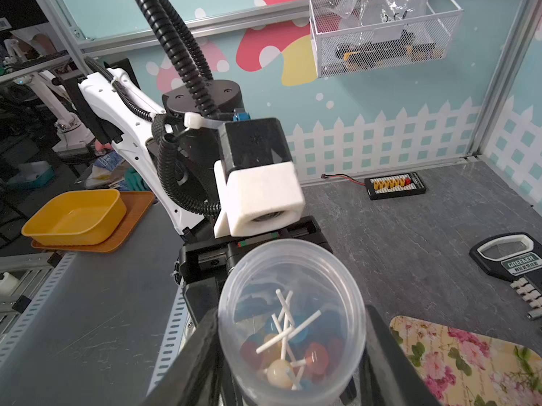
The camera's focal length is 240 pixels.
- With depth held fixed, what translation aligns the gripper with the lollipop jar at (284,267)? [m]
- 0.001 metres to the left / 0.016 metres up
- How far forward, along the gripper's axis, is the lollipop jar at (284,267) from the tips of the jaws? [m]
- 0.015 metres
